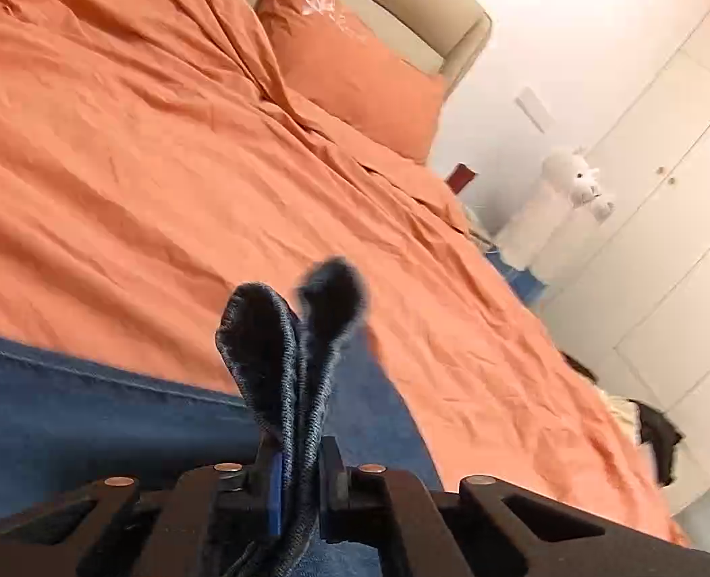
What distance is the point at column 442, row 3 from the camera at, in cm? 149.7 cm
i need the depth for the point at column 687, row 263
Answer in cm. 211.4 cm
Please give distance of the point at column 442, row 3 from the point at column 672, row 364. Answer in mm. 1893 mm
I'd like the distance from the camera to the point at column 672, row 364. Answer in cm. 207.4 cm
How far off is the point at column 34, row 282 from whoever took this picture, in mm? 279 mm
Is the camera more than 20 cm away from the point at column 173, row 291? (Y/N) Y
